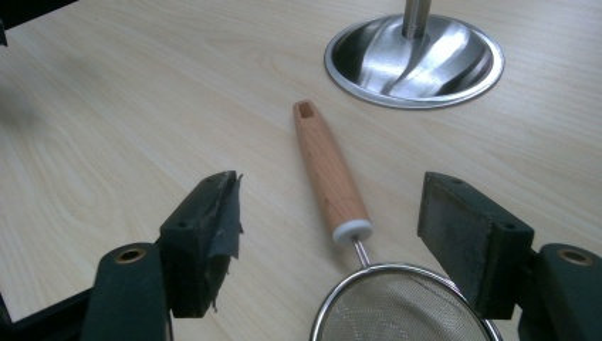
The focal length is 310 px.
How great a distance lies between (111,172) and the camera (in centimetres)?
22.3

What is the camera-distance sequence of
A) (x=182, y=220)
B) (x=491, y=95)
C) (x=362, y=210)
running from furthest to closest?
(x=491, y=95) → (x=362, y=210) → (x=182, y=220)

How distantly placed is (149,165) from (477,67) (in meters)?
0.261

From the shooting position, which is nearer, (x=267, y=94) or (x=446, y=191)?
(x=446, y=191)

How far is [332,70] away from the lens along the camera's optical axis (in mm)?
262

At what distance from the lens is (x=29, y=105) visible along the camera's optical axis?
0.958 ft

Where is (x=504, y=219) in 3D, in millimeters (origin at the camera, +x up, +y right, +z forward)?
(-11, 46, 69)

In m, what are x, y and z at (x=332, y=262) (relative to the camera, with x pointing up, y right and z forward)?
(-0.048, 0.017, 0.162)

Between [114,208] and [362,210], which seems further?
[114,208]

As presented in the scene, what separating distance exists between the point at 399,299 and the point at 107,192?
19.7cm

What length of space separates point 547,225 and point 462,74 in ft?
0.424

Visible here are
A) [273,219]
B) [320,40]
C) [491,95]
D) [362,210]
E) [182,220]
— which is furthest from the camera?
[320,40]

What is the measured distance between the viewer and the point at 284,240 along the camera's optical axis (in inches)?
6.82

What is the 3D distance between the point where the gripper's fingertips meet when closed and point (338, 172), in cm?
5.7

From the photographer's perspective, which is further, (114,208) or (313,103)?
(313,103)

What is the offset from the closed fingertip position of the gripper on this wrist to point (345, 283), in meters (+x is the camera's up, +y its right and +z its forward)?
(-0.043, 0.011, 0.022)

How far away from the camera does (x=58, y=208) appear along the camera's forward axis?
0.683 feet

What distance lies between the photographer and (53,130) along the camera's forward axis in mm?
264

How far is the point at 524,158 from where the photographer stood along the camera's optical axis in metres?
0.189

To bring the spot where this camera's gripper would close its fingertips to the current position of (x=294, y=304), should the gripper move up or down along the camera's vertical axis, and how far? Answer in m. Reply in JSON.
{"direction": "down", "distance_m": 0.060}

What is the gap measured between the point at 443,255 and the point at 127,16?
0.463 m

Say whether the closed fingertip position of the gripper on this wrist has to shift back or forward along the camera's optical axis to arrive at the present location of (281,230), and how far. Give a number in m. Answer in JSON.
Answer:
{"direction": "forward", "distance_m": 0.065}

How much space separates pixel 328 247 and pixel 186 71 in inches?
8.87

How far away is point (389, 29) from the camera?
0.287 m

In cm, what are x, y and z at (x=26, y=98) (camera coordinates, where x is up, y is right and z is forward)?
(7.0, -26.8, 30.0)

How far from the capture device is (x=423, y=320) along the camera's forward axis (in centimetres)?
12.9

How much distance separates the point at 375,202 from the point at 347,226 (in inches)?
1.75
